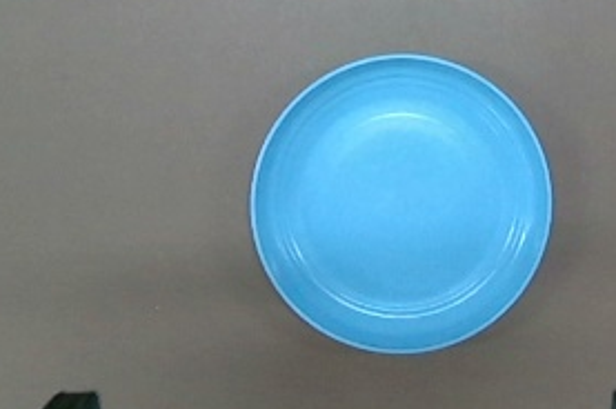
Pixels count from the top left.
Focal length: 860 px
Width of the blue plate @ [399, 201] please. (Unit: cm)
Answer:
My estimate is 19.7 centimeters.
